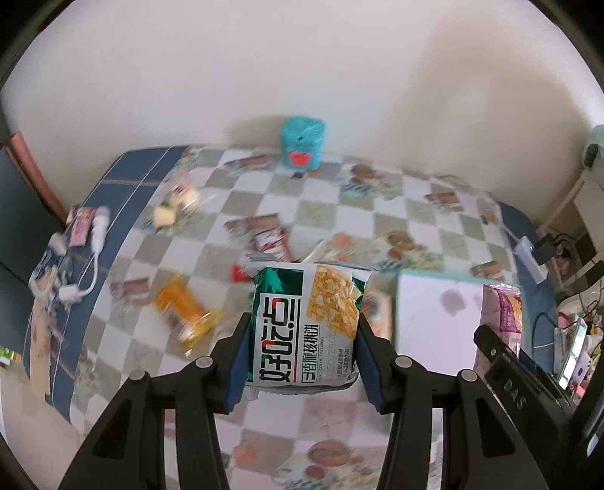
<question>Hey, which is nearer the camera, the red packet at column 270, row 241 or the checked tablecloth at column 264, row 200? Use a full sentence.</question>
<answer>Comparing the red packet at column 270, row 241 and the checked tablecloth at column 264, row 200, the smaller distance from the camera belongs to the red packet.</answer>
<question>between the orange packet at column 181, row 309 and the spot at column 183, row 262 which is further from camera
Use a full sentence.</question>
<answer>Between the orange packet at column 181, row 309 and the spot at column 183, row 262, the more distant from the lens is the spot at column 183, row 262.</answer>
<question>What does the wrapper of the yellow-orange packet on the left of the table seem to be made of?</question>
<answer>Shiny plastic</answer>
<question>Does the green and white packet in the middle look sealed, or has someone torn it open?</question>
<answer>Sealed</answer>
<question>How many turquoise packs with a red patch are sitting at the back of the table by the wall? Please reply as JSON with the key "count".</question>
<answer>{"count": 1}</answer>
